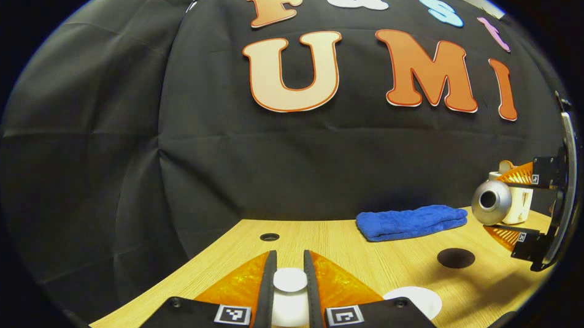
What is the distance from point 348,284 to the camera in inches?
3.45

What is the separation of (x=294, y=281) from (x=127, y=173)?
0.581 metres

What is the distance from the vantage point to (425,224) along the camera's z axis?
0.439 m

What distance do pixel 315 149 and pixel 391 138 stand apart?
0.784 feet

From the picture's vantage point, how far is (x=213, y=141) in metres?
0.584

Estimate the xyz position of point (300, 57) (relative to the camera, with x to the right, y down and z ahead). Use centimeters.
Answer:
(3.0, -37.9, 53.4)

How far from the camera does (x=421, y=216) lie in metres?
0.488

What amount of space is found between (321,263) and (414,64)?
0.677 metres

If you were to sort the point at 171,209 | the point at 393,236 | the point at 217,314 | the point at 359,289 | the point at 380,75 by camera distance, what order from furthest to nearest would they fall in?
the point at 171,209 > the point at 380,75 > the point at 393,236 > the point at 359,289 > the point at 217,314

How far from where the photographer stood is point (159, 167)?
55.1 cm

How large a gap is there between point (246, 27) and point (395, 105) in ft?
1.928

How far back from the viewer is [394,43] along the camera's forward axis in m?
0.466

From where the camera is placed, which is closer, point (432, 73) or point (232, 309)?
point (232, 309)

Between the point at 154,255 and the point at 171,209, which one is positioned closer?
the point at 154,255

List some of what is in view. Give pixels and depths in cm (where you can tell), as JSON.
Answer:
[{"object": "white teacup lid", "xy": [290, 281], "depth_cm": 9.5}, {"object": "dark round coaster", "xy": [456, 257]}, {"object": "folded blue towel", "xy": [412, 221], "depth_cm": 47.3}, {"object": "bottle", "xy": [491, 202]}]

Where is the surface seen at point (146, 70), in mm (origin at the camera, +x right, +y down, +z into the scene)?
(-479, -366, 448)

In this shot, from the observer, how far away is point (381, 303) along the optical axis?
0.059 meters

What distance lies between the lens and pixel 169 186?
0.579m
